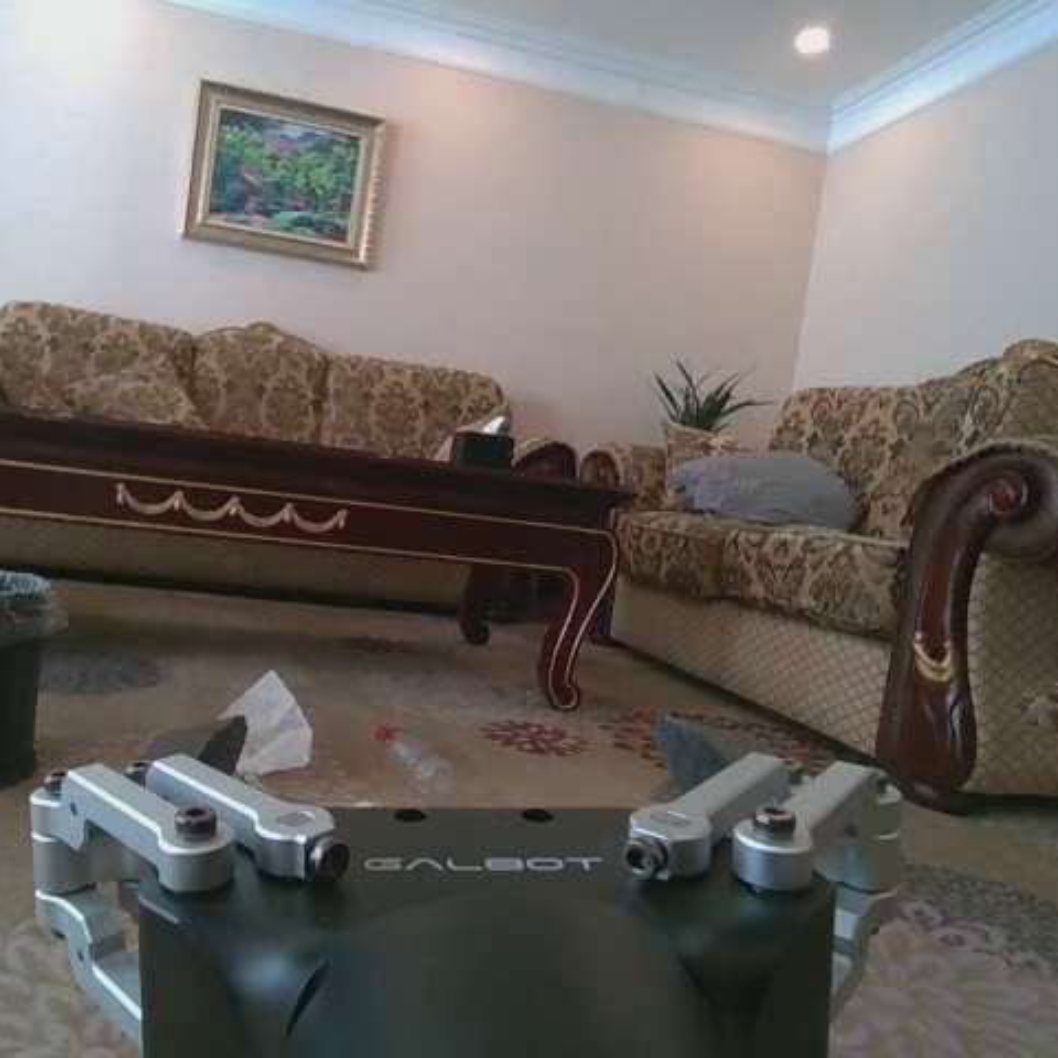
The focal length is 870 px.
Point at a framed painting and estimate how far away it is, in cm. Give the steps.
Location: (285, 170)
Edge pixels: (195, 158), (379, 192)
Size in the image = √((379 - 195)² + (192 - 158)²) = 187 px
Actual size ≈ 79.0 cm
Distance = focal length × actual size / size in the image = 870 × 79.0 / 187 = 367.5 cm
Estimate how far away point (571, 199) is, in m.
3.98
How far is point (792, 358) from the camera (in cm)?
428.3
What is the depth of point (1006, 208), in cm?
322.6
